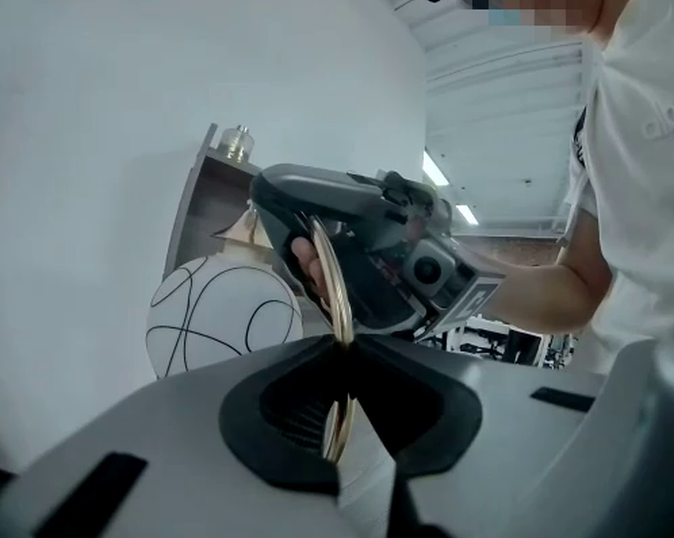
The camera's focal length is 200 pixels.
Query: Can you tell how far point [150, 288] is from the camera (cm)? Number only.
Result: 36
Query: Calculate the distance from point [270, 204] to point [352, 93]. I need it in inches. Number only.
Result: 35
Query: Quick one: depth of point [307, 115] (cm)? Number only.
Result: 55
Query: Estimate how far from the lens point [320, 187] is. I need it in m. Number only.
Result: 0.12
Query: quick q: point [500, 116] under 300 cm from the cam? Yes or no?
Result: yes
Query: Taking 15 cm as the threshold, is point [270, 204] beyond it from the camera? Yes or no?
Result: no
